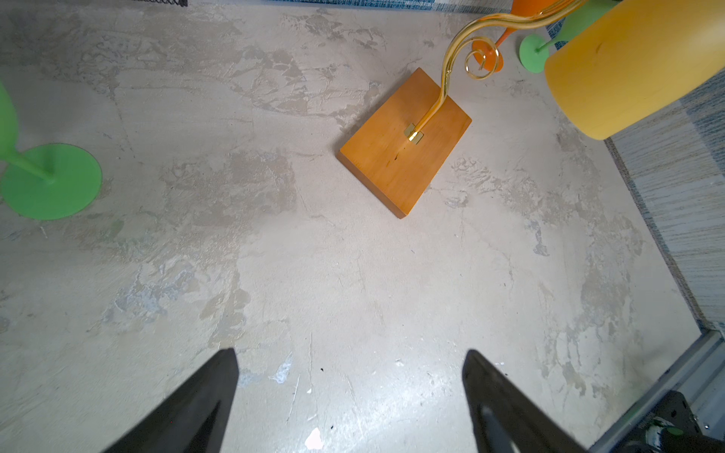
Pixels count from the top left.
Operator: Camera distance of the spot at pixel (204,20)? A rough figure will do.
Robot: About 346 mm from the camera.
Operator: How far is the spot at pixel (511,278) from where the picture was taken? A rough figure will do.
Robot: I'd estimate 384 mm.
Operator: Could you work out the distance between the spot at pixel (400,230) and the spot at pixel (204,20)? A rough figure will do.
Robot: Approximately 376 mm.
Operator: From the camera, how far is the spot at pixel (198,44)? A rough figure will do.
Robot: That's 333 mm.
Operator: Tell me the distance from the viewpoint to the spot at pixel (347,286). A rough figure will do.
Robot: It's roughly 308 mm from the lens.
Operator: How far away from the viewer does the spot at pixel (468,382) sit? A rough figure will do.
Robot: Roughly 93 mm from the viewpoint.
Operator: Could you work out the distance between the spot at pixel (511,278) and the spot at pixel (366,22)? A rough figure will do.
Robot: roughly 456 mm
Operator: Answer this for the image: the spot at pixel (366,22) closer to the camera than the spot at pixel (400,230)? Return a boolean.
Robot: false
